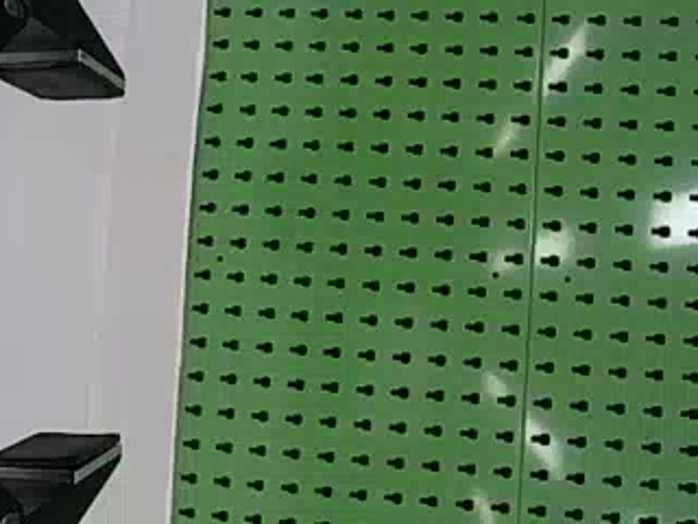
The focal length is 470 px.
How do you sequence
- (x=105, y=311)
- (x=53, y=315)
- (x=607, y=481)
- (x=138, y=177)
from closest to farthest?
(x=53, y=315) → (x=105, y=311) → (x=138, y=177) → (x=607, y=481)

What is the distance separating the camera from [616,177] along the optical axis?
660 mm

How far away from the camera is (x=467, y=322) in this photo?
0.665 meters

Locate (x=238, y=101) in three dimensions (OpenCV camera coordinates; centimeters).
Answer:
(-16.5, -24.0, 70.5)

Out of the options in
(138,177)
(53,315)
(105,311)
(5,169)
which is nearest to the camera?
(5,169)

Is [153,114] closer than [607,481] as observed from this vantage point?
Yes

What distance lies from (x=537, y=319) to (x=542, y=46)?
391 mm

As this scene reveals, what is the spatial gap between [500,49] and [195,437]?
71.9cm

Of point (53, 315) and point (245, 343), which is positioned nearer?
point (53, 315)

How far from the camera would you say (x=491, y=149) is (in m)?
0.675

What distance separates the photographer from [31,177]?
1.272 ft

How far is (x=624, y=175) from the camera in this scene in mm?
659

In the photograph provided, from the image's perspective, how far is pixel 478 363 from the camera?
66.9cm

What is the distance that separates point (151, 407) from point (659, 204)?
2.449 feet

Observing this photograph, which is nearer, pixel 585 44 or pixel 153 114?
pixel 153 114

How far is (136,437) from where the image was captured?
584mm

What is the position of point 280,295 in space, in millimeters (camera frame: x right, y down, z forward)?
(-100, 49, 688)

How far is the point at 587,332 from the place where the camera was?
25.88 inches

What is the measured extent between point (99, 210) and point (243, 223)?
23.9 cm

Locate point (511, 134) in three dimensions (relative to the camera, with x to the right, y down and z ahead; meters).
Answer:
(0.232, -0.182, 0.673)

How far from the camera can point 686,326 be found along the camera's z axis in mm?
643

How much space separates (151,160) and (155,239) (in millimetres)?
99

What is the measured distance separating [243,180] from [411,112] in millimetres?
266
